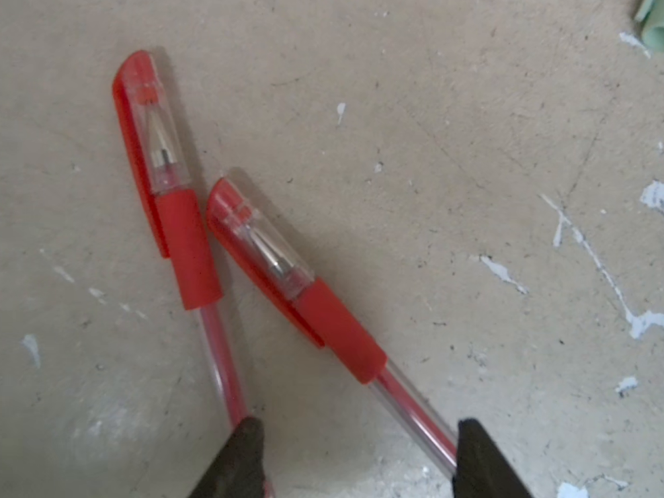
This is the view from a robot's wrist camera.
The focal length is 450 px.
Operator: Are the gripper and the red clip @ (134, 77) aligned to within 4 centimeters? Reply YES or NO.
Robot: NO.
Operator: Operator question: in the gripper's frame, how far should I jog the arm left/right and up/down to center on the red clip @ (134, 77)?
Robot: Left 5.9 centimeters, up 6.1 centimeters.
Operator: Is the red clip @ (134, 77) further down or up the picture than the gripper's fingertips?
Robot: Up.
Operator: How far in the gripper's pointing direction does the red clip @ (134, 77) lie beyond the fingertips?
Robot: About 5.6 centimeters.
